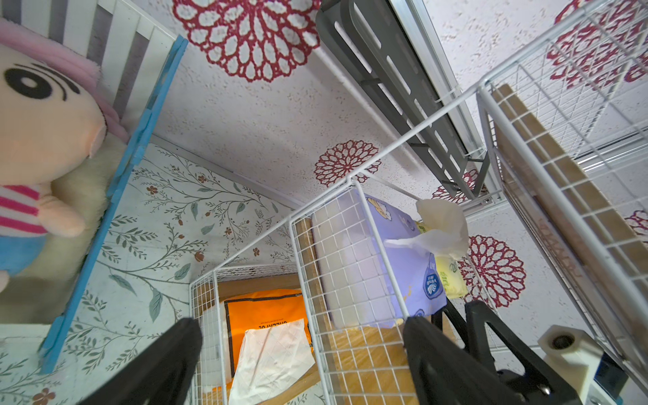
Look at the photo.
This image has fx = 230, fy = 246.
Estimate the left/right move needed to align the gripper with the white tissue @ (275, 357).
left by 1.7 inches

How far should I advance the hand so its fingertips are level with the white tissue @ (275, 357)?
approximately 4.8 inches

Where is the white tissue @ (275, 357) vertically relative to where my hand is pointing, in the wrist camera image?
down by 9.0 inches

